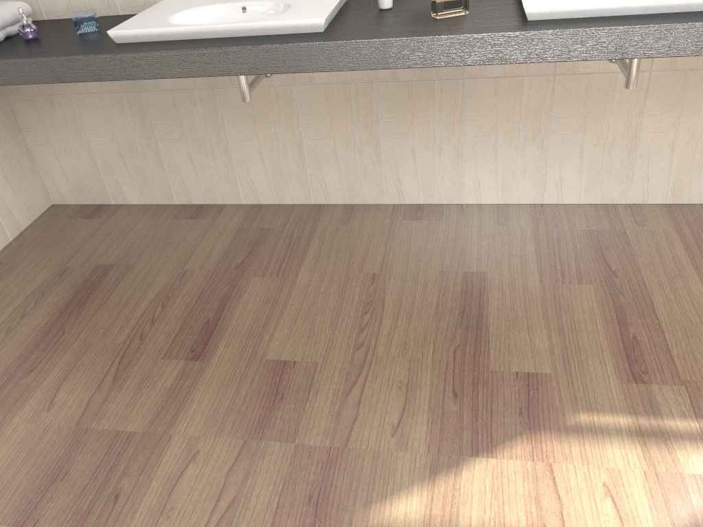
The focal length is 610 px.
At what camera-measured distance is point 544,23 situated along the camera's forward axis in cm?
157

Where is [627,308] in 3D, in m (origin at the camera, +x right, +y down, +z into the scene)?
(0.82, 0.13, 1.81)

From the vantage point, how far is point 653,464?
4.50ft

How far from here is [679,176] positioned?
2.19 meters

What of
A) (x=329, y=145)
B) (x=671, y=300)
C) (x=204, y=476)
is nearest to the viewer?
(x=204, y=476)

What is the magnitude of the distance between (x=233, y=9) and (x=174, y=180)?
2.70 feet

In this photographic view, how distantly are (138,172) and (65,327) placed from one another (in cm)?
83

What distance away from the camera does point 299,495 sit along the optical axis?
1.39m

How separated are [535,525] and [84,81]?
5.56 feet

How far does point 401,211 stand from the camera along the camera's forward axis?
2.40 m

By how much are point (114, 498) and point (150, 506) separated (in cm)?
10

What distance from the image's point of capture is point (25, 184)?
2.57 metres

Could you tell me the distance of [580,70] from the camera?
6.69ft

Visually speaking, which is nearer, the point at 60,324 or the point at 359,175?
the point at 60,324

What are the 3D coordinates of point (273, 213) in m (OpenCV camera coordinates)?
(-0.32, -0.21, 2.49)

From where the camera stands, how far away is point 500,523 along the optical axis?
129 centimetres

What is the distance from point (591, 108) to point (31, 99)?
2.15m

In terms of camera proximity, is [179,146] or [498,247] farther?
[179,146]

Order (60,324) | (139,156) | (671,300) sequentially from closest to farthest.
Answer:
(671,300), (60,324), (139,156)

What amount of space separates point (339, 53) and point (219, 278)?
2.96 ft

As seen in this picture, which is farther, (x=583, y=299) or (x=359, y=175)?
(x=359, y=175)

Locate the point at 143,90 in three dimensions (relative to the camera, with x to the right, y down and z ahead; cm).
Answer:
(-80, -67, 235)

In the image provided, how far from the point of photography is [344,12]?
189 centimetres
